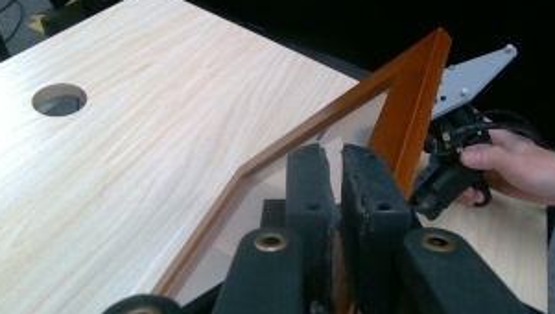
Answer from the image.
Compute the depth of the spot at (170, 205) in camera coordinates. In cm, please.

36.4 centimetres.

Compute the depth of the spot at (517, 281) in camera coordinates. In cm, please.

38.2 centimetres.

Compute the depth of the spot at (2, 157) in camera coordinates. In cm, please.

36.1 centimetres.

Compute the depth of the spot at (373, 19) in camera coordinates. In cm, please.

75.0 centimetres.

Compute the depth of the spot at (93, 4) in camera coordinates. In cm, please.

105.5 centimetres.

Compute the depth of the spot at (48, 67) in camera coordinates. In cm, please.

44.4 centimetres.

